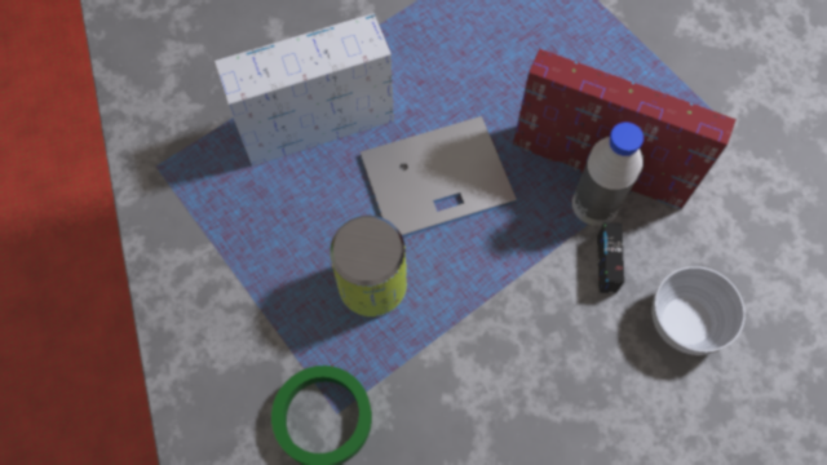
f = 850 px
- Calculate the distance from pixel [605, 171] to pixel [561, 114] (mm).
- 85 mm
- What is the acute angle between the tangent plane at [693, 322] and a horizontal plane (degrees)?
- 0 degrees
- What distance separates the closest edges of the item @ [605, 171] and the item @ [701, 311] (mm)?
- 91 mm
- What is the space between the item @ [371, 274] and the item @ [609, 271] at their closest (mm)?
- 208 mm
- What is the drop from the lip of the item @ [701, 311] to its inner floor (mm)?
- 45 mm
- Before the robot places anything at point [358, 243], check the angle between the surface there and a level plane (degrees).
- 0 degrees
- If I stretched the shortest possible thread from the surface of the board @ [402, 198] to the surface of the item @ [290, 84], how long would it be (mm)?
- 29 mm
